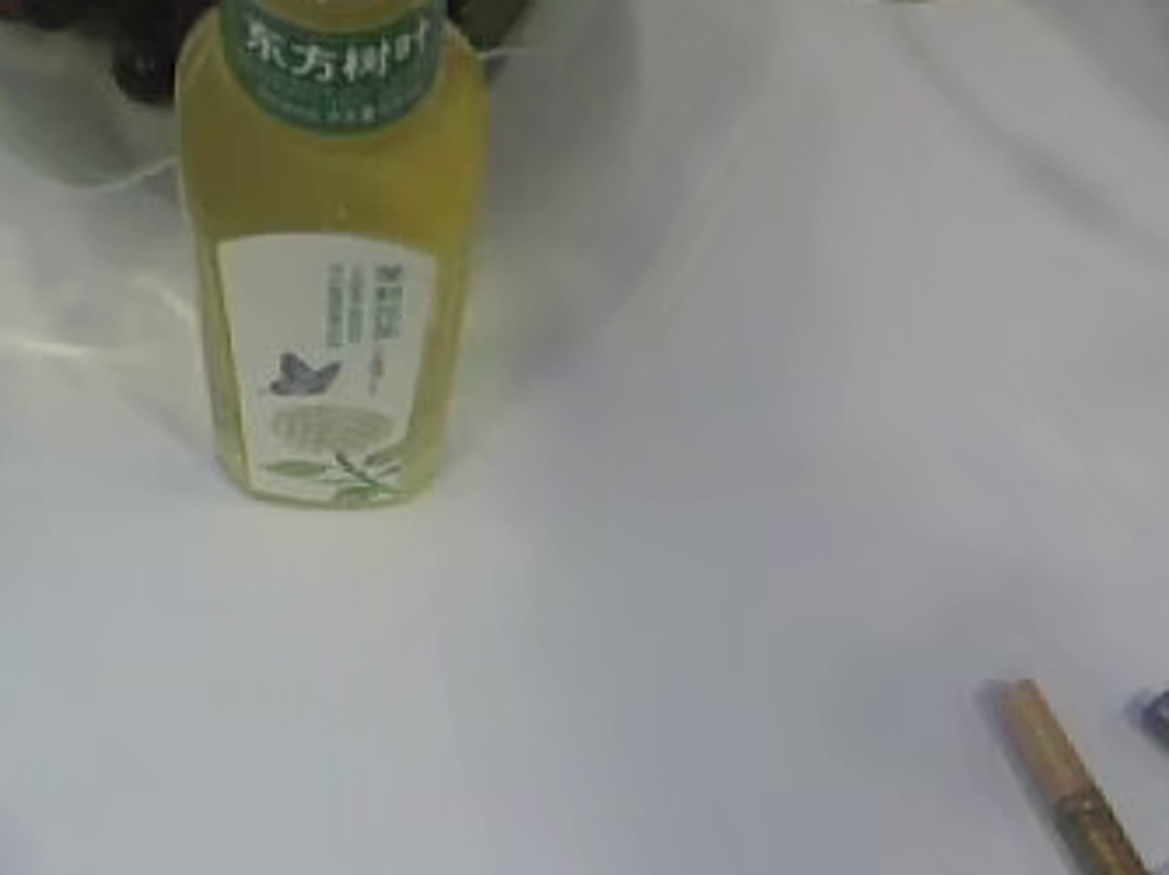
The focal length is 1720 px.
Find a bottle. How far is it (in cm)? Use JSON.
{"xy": [330, 89], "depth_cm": 30.7}
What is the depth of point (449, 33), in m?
0.332
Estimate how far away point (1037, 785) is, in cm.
45.2
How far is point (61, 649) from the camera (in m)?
0.431
